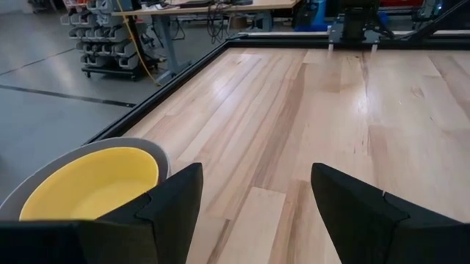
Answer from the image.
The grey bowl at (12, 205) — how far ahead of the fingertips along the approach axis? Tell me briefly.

Approx. 9.0 cm.

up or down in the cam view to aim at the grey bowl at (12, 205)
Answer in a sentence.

Go down to aim at the grey bowl at (12, 205).

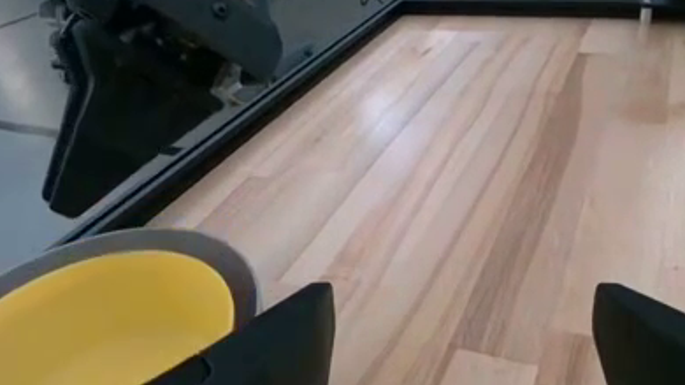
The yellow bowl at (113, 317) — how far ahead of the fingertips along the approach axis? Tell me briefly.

Approx. 15.2 cm.

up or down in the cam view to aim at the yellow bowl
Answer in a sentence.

Go down to aim at the yellow bowl.

